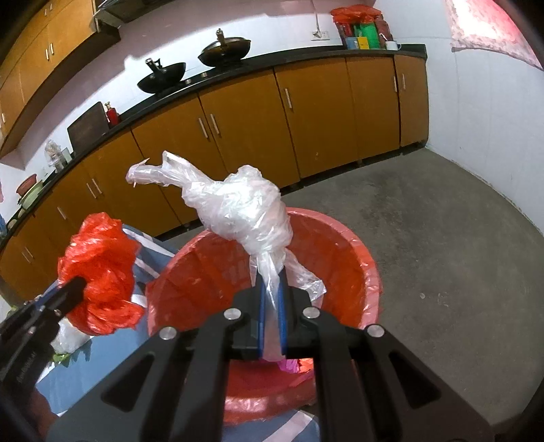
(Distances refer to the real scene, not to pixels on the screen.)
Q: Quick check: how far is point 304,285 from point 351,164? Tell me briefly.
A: Straight line: 135.0 centimeters.
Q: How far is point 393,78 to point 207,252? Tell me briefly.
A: My estimate is 141.6 centimeters.
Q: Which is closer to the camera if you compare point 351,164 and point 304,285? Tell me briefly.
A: Closer: point 304,285
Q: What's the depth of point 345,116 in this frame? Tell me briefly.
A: The camera is 103.1 centimeters from point 345,116.
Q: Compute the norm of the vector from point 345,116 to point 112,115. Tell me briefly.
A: roughly 159.4 centimeters
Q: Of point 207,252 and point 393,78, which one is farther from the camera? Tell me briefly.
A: That would be point 393,78.
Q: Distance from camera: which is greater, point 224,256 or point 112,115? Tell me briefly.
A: Point 112,115 is the more distant one.
